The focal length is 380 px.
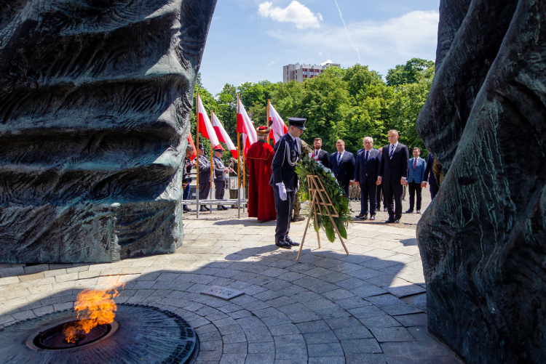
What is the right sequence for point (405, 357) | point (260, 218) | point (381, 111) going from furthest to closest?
point (381, 111), point (260, 218), point (405, 357)

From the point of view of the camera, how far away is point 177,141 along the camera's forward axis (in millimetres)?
6270

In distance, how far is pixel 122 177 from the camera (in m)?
5.74

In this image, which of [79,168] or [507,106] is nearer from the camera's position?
[507,106]

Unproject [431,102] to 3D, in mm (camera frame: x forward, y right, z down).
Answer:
(3293, 1356, -686)

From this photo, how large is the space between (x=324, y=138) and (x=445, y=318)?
34.6 meters

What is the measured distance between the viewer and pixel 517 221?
2.32 metres

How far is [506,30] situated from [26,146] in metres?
5.99

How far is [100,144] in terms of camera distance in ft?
18.7

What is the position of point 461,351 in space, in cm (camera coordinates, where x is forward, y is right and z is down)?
(280, 138, 123)

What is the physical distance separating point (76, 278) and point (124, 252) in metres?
0.87

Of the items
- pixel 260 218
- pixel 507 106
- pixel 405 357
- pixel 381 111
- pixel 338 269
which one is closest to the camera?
pixel 507 106

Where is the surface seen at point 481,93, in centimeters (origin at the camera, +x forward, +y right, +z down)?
(251, 136, -58)

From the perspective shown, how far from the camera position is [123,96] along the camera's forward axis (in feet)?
18.5

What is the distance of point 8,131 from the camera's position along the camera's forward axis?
5.39 m

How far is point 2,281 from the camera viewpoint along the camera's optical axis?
15.9 feet

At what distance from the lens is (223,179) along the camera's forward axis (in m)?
14.5

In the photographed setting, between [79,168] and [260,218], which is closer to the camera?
[79,168]

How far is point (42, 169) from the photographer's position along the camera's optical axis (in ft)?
18.0

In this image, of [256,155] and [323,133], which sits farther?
[323,133]

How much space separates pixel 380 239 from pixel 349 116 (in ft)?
99.5

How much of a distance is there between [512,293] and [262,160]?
276 inches

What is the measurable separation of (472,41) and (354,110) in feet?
112
